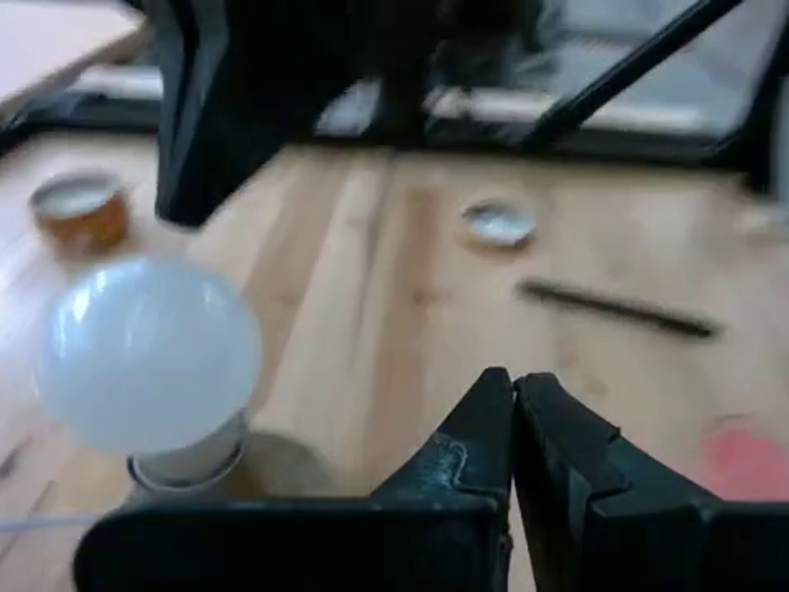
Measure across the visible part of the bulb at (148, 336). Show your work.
Real span ≈ 5.9 cm
Endpoints: (148, 257), (148, 453)
Apparent span = 453 - 257 = 196 px
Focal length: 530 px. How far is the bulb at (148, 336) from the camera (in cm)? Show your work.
Distance = focal length · real span / apparent span = 530 · 5.9 / 196 = 16.0 cm
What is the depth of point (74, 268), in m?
0.38
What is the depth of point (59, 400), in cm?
14.3
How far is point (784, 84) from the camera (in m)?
0.49
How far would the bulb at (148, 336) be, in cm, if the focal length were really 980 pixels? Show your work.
Distance = focal length · real span / apparent span = 980 · 5.9 / 196 = 29.5 cm
